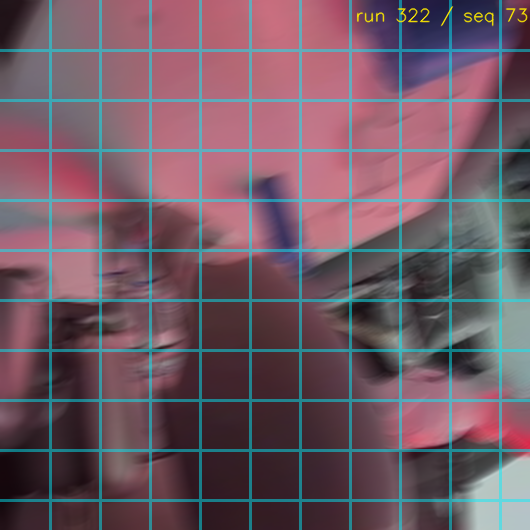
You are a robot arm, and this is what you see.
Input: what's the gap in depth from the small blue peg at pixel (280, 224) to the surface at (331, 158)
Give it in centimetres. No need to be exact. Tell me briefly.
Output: It's 3 cm deeper.
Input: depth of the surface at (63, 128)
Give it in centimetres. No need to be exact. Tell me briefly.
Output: I'd estimate 7 cm.
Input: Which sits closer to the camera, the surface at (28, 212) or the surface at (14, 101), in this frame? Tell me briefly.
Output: It's the surface at (14, 101).
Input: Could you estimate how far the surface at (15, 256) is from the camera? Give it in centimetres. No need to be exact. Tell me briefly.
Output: 10 cm from the camera.
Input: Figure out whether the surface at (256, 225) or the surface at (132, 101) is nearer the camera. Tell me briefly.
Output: The surface at (132, 101) is closer to the camera.
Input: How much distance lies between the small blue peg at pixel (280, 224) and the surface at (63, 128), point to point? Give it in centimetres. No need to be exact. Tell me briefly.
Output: About 11 cm.
